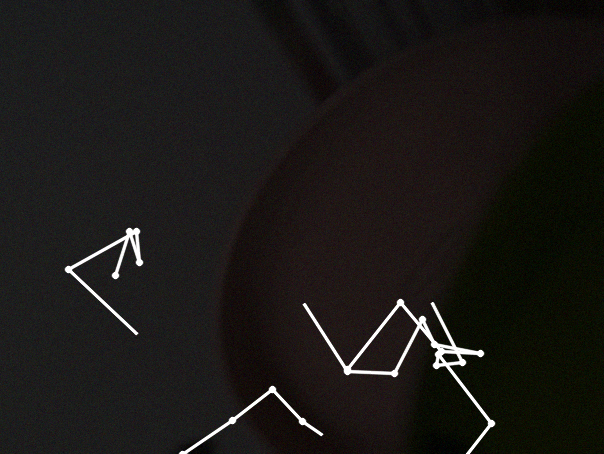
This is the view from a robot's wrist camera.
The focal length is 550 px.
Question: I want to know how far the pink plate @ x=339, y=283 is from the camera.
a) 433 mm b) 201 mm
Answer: b

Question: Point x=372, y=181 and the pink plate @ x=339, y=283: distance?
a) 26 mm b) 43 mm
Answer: b

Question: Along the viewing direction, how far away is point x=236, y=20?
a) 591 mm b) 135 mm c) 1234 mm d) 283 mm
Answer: d

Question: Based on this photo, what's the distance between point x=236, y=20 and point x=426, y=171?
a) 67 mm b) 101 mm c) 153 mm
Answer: c

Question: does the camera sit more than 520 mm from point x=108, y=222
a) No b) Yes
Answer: a

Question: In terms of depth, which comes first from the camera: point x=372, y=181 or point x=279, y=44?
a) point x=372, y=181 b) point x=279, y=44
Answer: a

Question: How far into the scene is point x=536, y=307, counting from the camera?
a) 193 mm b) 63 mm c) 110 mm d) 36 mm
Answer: c

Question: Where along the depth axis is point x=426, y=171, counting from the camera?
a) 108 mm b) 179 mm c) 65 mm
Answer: b

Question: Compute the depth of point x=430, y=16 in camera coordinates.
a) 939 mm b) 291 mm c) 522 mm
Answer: b

